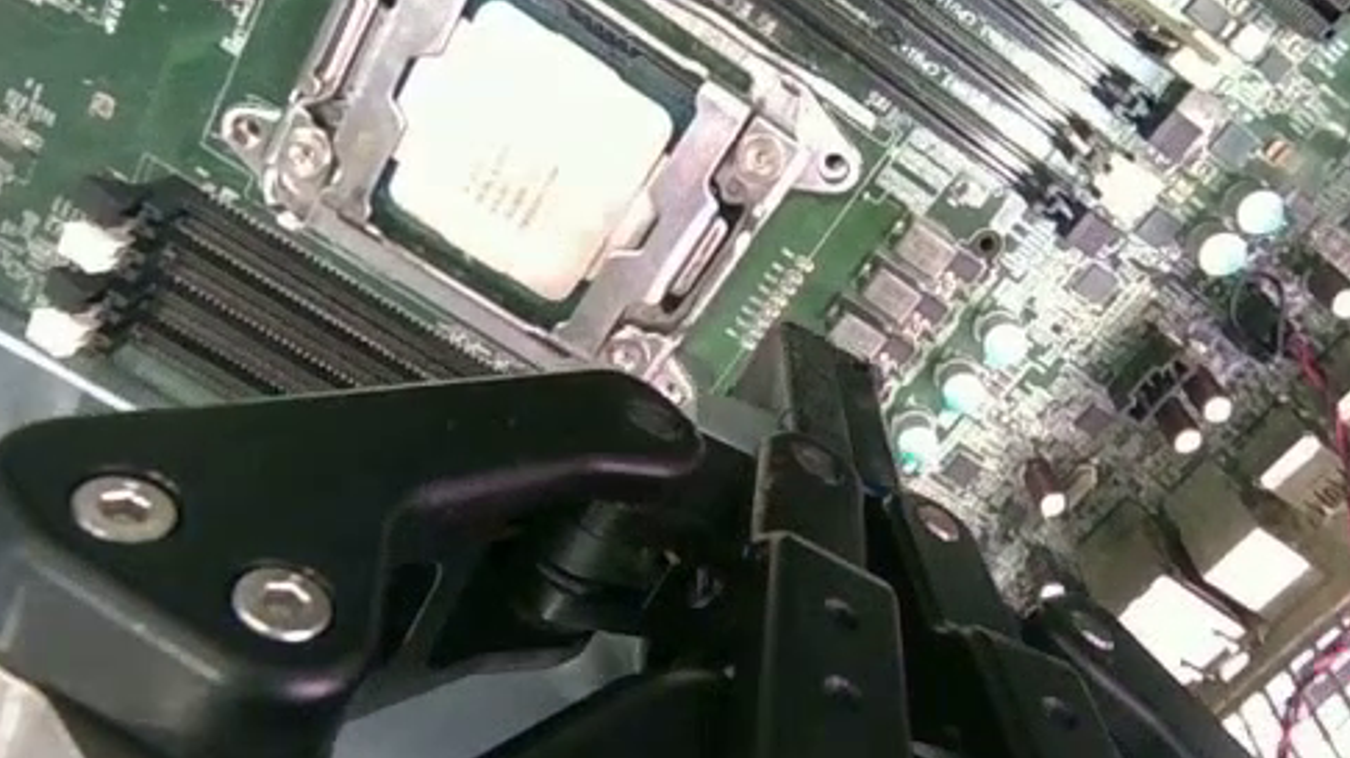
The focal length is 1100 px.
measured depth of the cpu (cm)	19.7
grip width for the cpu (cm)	4.5
